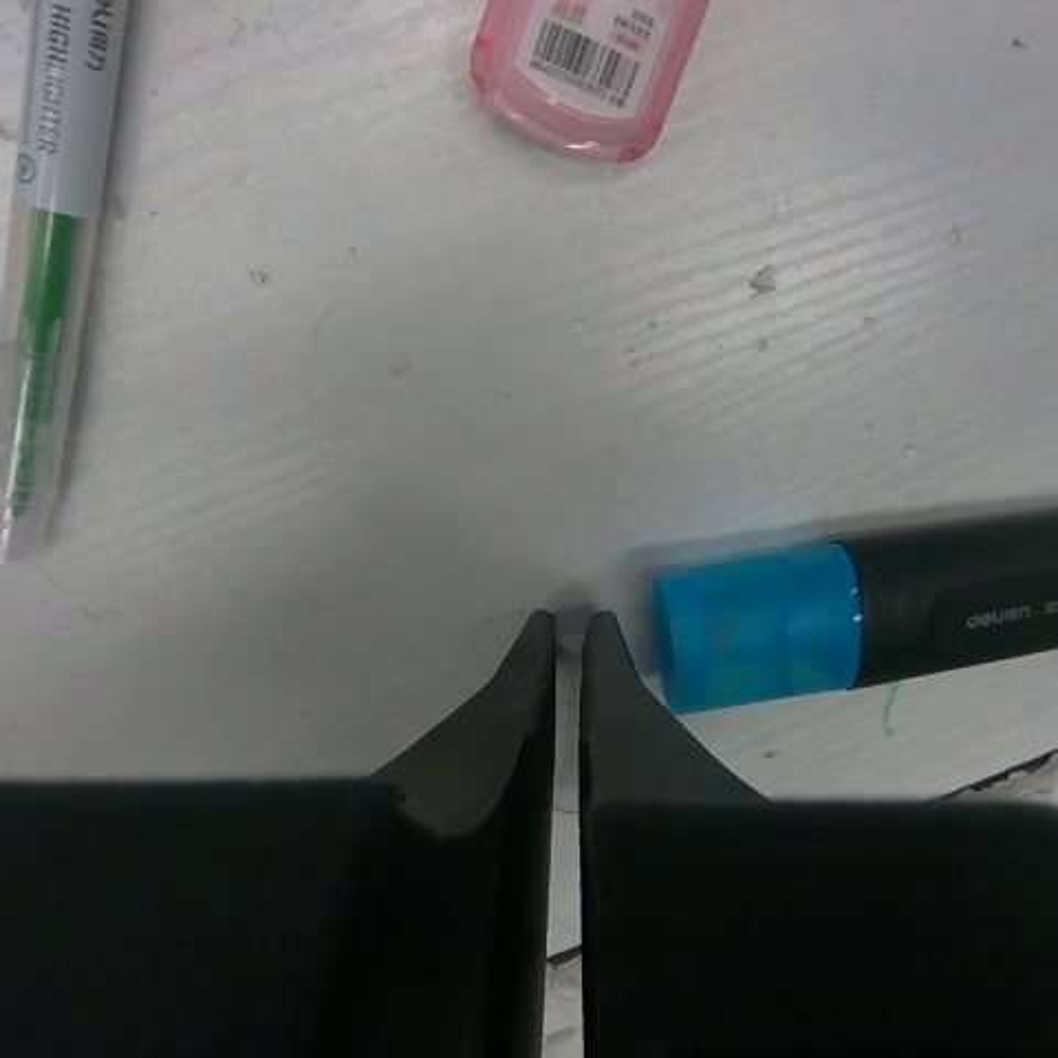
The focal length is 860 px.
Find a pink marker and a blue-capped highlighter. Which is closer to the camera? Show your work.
Pink marker: pixel (583, 76), depth ≈ 10.9 cm
Blue-capped highlighter: pixel (880, 607), depth ≈ 14.1 cm
Depths: 10.9 < 14.1
Closer: pink marker
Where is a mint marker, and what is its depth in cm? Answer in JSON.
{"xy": [82, 104], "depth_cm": 11.0}
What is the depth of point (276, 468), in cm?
13.4
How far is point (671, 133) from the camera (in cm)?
12.5
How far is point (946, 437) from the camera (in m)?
0.15
